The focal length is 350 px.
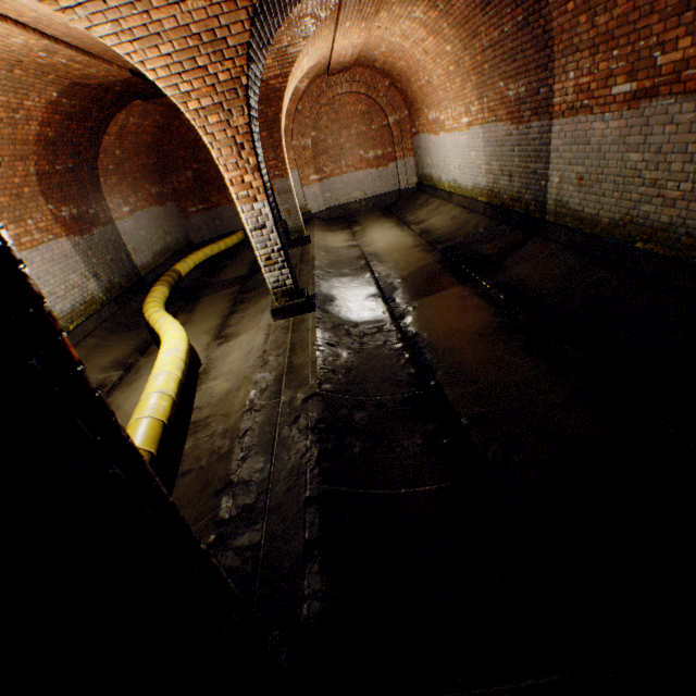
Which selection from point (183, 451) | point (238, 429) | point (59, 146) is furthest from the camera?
point (59, 146)

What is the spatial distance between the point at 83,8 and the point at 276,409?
4.26 meters

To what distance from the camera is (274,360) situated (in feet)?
15.3

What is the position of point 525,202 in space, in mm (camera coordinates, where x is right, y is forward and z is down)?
(3481, 6812, -2842)

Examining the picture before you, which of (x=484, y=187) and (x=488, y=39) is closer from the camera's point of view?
(x=488, y=39)

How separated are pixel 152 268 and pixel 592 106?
1139 cm

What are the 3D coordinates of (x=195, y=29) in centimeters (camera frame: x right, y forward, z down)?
(-159, 362, -331)

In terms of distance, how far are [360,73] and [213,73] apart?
1052 centimetres

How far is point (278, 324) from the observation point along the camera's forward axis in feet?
18.5

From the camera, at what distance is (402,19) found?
743 cm

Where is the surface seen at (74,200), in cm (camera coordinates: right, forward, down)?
(-642, 816, -346)

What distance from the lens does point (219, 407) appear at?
452 centimetres

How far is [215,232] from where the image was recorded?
14953 millimetres

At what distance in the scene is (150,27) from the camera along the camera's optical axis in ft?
11.6

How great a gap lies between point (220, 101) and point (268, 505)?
4.55 m

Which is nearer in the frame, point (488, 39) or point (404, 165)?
point (488, 39)

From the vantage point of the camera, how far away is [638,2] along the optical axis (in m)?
3.62

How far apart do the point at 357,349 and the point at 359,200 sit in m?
11.3

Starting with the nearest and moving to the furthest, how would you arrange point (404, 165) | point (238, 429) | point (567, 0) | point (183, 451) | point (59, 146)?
point (238, 429), point (183, 451), point (567, 0), point (59, 146), point (404, 165)

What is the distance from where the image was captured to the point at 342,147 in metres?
13.6

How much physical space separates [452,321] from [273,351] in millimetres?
2780

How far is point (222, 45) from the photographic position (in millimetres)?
3783

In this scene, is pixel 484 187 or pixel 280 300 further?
pixel 484 187
